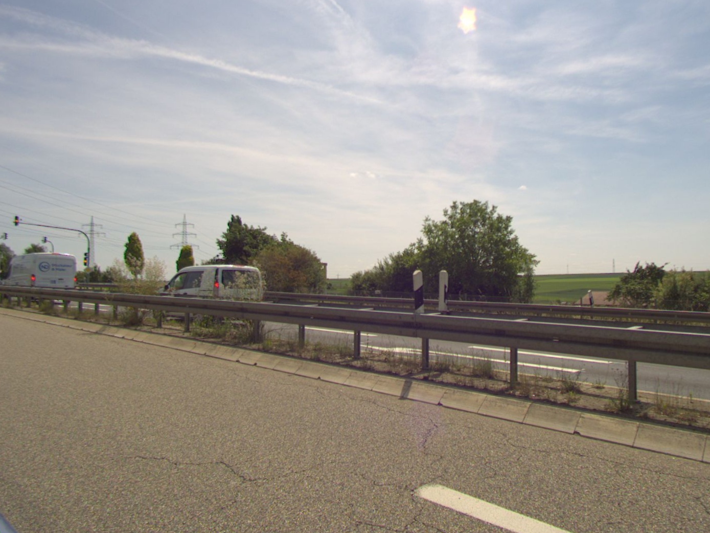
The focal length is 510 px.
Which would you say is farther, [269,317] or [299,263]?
[299,263]

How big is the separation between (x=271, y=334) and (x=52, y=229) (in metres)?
50.3

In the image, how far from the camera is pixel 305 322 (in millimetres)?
8063

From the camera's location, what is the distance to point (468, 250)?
126 ft

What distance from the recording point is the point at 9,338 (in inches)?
471

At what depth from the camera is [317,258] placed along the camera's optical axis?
34885 millimetres

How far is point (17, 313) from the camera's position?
1785 cm

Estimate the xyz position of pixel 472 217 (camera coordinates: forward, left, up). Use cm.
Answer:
(4130, -973, 390)

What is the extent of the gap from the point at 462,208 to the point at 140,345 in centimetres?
3312

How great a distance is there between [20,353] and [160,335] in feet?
7.70

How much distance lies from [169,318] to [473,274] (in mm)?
31366

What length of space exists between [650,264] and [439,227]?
1954 cm

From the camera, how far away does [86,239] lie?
175ft

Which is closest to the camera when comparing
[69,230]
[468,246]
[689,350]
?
[689,350]

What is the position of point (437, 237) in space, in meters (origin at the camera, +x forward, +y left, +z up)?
(39.50, -6.47, 2.24)

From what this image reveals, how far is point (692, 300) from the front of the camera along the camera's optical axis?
2746cm

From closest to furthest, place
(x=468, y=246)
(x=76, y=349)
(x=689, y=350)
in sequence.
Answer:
(x=689, y=350), (x=76, y=349), (x=468, y=246)

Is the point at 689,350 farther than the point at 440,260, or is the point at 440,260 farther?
the point at 440,260

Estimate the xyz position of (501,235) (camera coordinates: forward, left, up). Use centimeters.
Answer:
(4057, -1191, 249)

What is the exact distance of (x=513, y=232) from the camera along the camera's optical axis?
3919 cm

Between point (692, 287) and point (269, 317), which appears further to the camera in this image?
point (692, 287)

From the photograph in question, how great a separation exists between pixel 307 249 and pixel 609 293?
3033cm

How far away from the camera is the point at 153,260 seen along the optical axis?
44.2 ft
